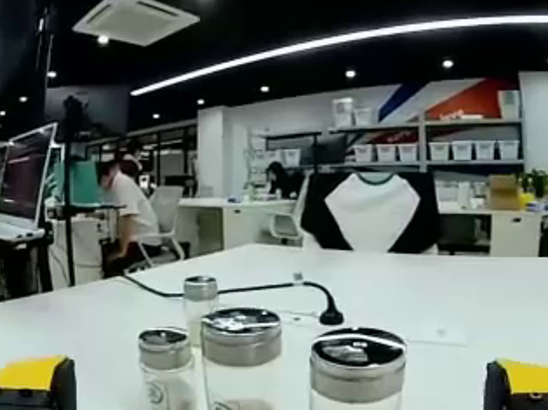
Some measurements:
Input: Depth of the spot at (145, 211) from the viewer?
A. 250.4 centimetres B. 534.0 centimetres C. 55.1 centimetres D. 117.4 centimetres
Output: A
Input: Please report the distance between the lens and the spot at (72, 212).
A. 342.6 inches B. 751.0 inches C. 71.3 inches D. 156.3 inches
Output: C
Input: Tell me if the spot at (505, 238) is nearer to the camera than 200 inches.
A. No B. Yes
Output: B
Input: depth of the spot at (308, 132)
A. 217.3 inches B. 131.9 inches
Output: A
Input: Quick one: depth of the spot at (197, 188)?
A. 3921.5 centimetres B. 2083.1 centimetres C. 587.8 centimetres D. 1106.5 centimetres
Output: C
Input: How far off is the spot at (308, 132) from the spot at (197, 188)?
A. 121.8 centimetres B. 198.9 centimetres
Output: B
